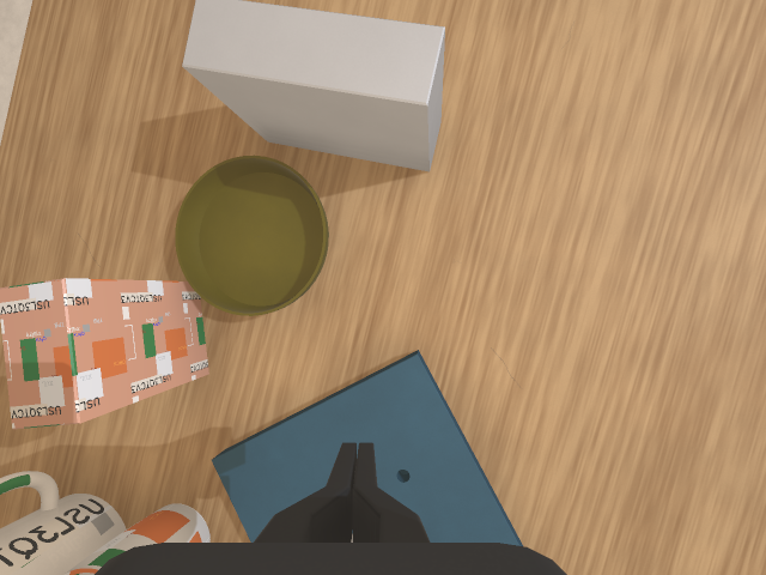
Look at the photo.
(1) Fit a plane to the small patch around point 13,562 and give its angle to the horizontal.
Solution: 87°
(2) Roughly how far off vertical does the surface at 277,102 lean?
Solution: 0°
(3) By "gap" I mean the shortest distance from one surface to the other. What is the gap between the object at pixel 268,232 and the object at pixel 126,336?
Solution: 0.006 m
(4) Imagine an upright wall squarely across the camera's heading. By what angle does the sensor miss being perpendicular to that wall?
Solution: 8°
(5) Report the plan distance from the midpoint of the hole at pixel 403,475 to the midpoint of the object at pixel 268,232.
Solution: 0.186 m
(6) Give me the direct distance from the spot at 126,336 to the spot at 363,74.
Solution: 0.185 m
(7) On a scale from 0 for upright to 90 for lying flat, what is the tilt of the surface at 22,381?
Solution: 90°
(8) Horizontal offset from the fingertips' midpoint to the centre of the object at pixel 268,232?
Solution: 0.140 m
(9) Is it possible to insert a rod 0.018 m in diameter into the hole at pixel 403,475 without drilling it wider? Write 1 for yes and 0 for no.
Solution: 0
